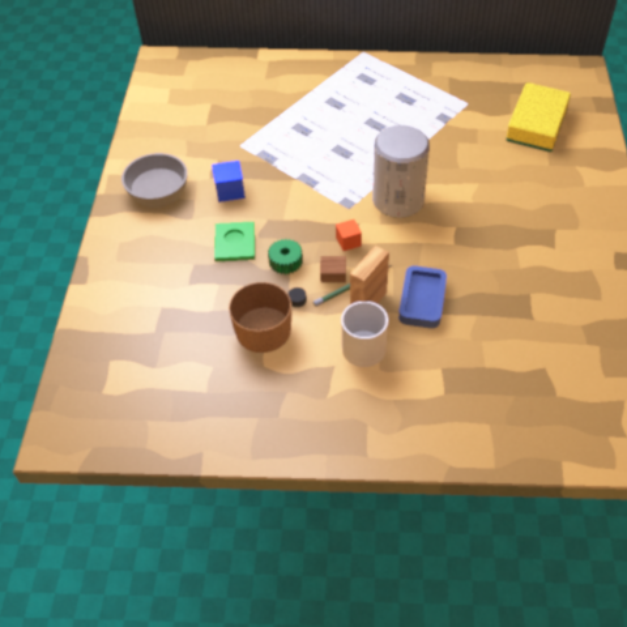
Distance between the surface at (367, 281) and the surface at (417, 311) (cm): 9 cm
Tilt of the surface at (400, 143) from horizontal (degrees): 0°
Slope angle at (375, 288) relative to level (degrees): 90°
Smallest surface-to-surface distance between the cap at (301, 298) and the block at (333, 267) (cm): 3 cm
